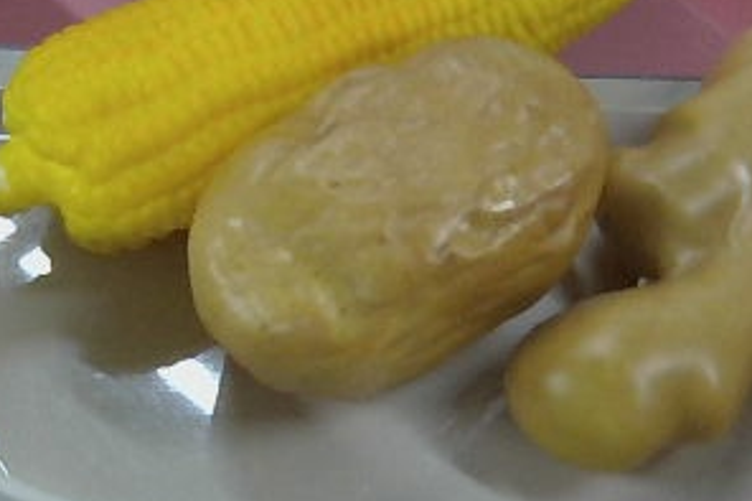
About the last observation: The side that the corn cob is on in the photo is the left.
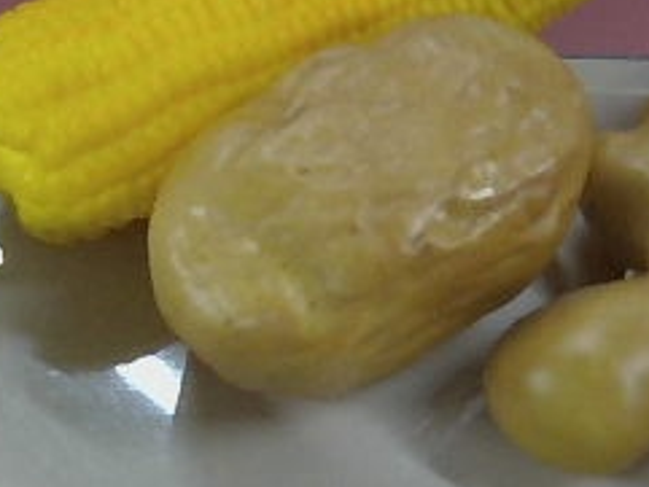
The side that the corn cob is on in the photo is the left.
